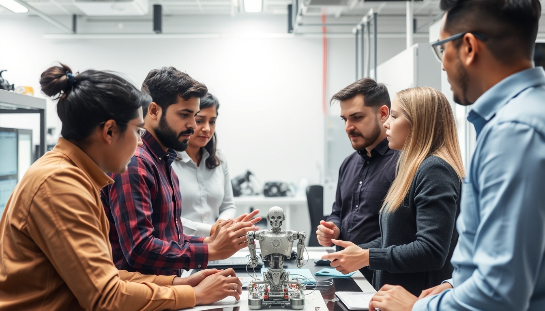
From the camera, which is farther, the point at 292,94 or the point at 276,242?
the point at 292,94

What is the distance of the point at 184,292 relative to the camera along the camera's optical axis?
4.40 ft

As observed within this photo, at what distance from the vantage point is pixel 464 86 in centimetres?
94

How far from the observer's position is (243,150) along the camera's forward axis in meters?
6.05

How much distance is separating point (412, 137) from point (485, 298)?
37.5 inches

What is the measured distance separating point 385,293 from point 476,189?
1.45 feet

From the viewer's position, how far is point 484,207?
817 mm

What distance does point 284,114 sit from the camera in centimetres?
605

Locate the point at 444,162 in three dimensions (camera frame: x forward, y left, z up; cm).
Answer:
(154, -64, -2)

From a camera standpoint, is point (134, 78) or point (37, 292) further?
point (134, 78)

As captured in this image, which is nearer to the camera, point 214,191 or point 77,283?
point 77,283

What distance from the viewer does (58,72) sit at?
1.17 meters

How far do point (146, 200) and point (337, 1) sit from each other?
3087 millimetres

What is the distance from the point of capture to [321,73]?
6020mm

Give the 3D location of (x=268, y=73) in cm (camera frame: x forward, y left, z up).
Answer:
(602, 6, 120)

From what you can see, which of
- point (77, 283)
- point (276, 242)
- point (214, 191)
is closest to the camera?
point (77, 283)

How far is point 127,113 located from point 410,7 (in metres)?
3.42

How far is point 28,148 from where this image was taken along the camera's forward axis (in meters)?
2.54

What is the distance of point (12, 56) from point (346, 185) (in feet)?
18.8

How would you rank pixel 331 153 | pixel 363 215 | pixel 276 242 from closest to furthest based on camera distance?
1. pixel 276 242
2. pixel 363 215
3. pixel 331 153

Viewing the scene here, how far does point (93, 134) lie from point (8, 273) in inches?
16.0

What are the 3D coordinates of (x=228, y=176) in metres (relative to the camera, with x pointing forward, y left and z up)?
(2.91, 0.31, -0.15)

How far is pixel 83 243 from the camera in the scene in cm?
101
